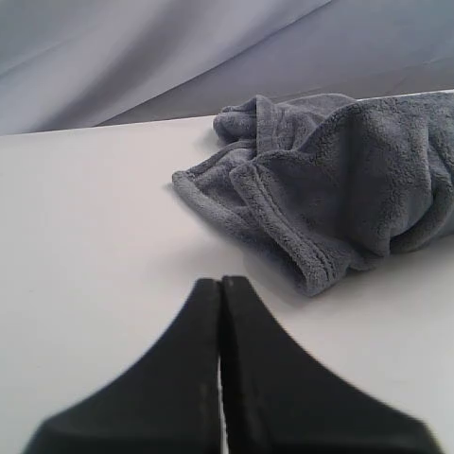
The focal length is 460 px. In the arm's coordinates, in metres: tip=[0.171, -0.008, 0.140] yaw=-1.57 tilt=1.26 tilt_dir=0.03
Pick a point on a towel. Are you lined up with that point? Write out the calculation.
Towel: at (360, 180)
Where the gripper would land if it went straight down: below the picture
Offset right in the picture ≈ 0.097 m
Offset up in the picture ≈ 0.214 m
Picture right, in the arm's axes = (cos(yaw), sin(yaw)) = (cos(-1.57), sin(-1.57)) = (0.001, -1.000)
Picture up, in the arm's axes = (-sin(yaw), cos(yaw)) = (1.000, 0.001)
Move = offset right × picture right + offset up × picture up = 0.097 × (0.001, -1.000) + 0.214 × (1.000, 0.001) = (0.214, -0.097) m
Target = tip + move = (0.171, -0.008) + (0.214, -0.097) = (0.385, -0.105) m
Length of the move = √(0.214² + (-0.097)²) = 0.235 m
Lined up (within 0.02 m)? 0.235 ≥ 0.02, so no
